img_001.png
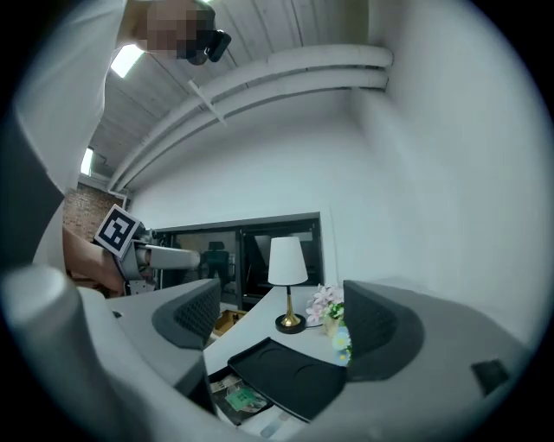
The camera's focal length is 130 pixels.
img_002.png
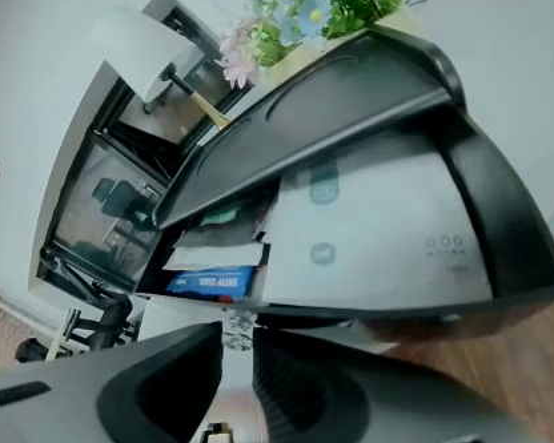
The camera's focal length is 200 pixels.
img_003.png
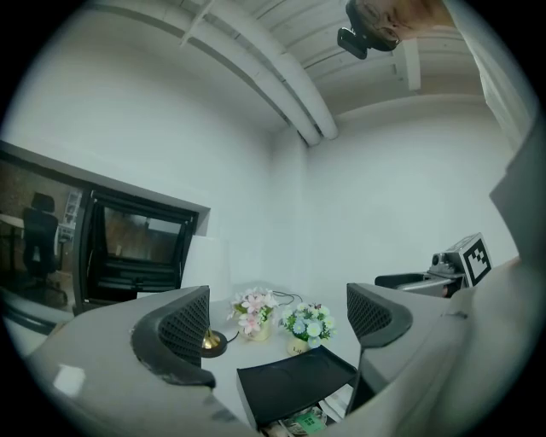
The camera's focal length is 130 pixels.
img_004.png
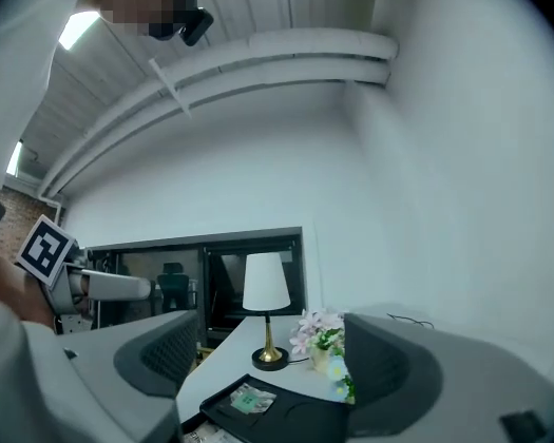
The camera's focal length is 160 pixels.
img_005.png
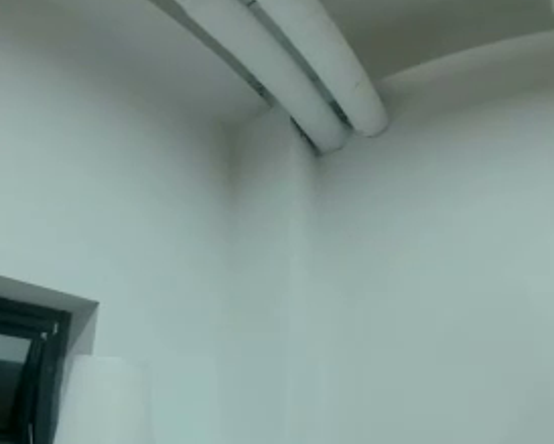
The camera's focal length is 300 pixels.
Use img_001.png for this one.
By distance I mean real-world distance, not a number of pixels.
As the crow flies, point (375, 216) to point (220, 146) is one hundred ninety-four centimetres.
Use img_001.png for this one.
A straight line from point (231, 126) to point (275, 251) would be one hundred seventy centimetres long.
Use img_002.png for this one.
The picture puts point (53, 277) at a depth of one hundred fifty-nine centimetres.
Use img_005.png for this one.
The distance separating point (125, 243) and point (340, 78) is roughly one hundred nine centimetres.
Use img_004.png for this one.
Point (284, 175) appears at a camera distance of one hundred twenty-four centimetres.
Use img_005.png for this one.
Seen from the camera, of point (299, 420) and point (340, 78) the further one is point (340, 78).
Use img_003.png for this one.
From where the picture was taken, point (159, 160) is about sixty-four centimetres away.
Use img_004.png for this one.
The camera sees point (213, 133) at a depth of one hundred forty-five centimetres.
